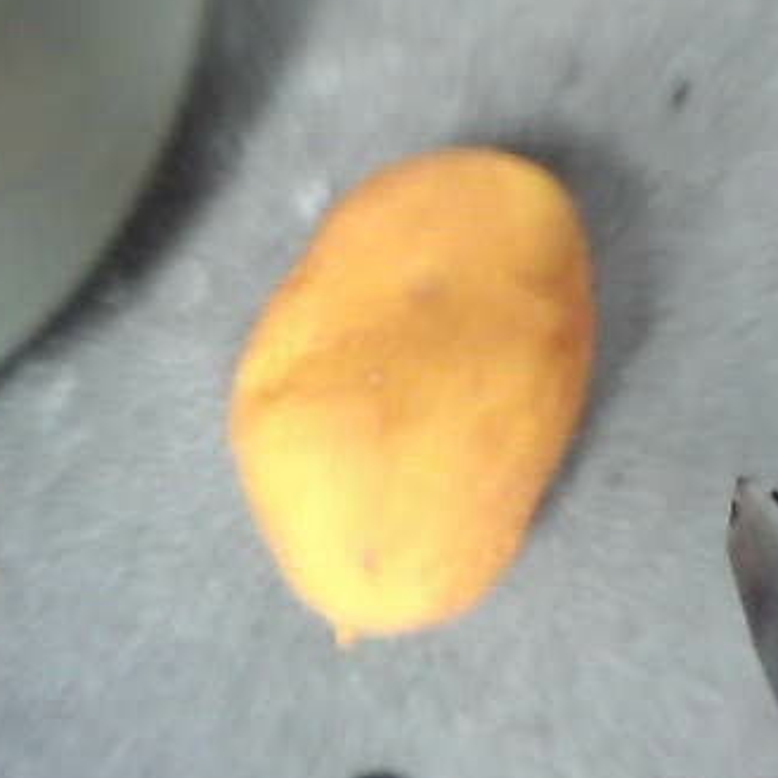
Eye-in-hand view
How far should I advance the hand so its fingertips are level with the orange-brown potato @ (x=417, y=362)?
Approximately 5.3 cm.
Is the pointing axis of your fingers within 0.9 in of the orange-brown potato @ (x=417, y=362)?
Yep.
